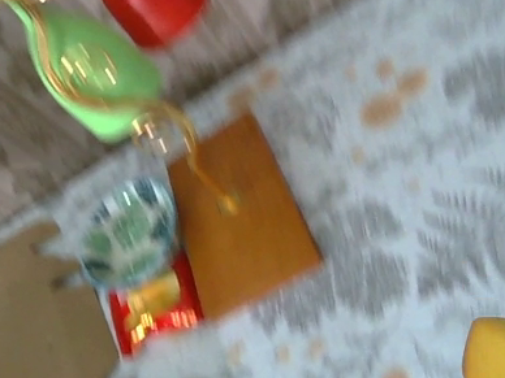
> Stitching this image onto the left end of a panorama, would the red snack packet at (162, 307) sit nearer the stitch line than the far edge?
no
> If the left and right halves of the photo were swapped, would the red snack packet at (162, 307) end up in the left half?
no
